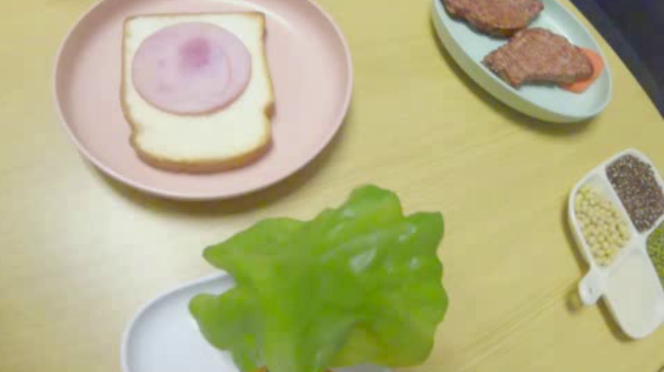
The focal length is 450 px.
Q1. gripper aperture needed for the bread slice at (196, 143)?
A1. 10cm.

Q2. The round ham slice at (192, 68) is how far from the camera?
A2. 28cm.

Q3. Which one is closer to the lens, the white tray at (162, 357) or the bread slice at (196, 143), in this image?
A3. The white tray.

